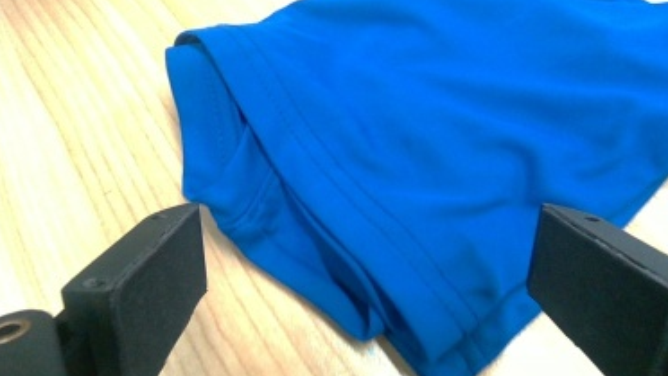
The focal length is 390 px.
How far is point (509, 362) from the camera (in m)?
0.117
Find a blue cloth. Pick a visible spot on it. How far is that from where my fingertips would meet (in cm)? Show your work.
Where the fingertips would meet: at (362, 229), depth ~ 11.2 cm
Blue cloth: at (410, 110), depth ~ 15.5 cm
Forward = object depth - fingertip depth = 15.5 - 11.2 = 4.3 cm
Right of the fingertips ~ 2.3 cm
Down from the fingertips ~ -4.4 cm
Straight-line distance = sqrt(forward**2 + right**2 + down**2) = sqrt(4.3**2 + 2.3**2 + (-4.4)**2) = 6.6 cm
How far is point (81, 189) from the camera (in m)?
0.155
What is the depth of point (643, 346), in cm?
6.3
